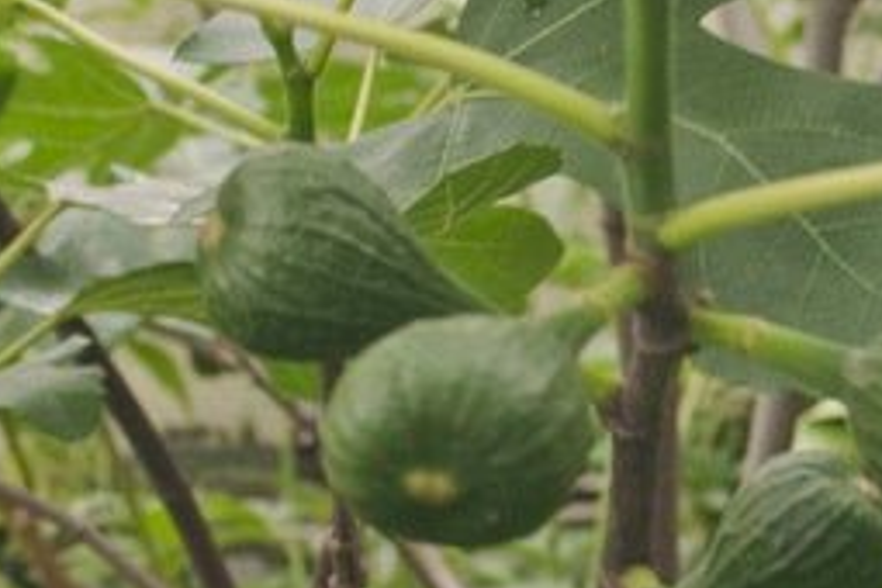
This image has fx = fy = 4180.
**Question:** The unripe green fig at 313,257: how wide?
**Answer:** about 3.6 centimetres

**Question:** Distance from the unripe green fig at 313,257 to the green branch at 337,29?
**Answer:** about 4.0 centimetres

